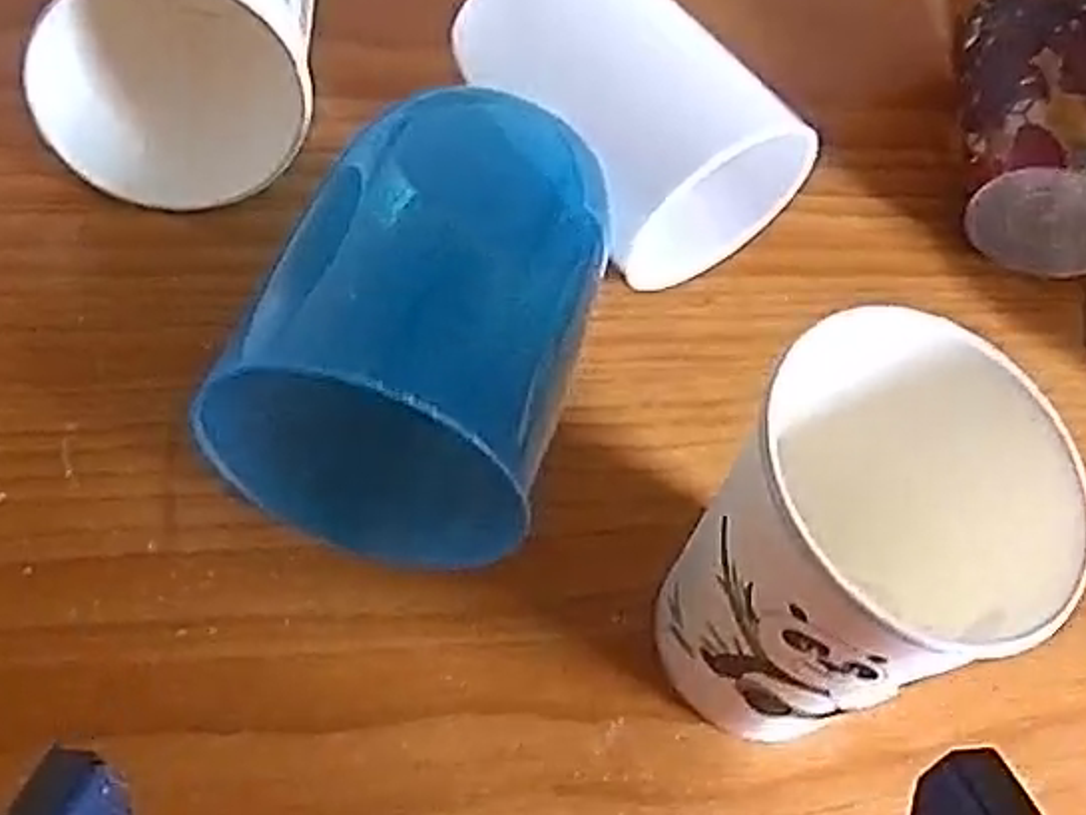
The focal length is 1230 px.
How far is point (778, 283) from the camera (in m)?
0.350
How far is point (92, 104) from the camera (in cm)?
29.7
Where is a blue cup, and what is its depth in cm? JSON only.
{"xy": [367, 305], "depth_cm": 23.6}
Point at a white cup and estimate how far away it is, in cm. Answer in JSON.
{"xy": [700, 152], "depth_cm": 29.1}
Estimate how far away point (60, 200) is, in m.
0.301
